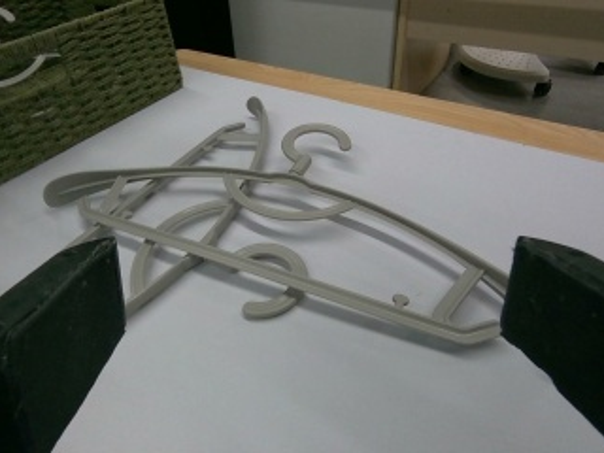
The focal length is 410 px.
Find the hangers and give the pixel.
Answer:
[272,236]

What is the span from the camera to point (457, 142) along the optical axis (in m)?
0.413

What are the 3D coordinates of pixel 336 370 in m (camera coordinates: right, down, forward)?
(0.020, 0.085, 0.243)

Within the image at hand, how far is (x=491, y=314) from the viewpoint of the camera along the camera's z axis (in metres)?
0.267

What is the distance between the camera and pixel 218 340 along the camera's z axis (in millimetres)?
261

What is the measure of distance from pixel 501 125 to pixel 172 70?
40.6cm

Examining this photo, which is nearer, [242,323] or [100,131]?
[242,323]

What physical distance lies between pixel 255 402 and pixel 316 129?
27.3 cm

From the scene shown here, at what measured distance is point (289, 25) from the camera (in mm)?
1591

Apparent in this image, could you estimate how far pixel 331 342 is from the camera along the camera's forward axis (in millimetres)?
257

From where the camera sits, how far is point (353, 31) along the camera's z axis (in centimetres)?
148.8

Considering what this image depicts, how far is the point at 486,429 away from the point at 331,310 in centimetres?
10.7

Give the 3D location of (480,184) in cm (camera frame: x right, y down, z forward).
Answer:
(15.3, -3.7, 36.3)

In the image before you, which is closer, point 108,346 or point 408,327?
point 108,346

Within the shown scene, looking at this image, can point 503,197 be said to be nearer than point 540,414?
No

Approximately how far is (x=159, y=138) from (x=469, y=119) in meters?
0.351

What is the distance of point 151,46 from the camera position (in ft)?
1.626

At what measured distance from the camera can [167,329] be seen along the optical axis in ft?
0.880
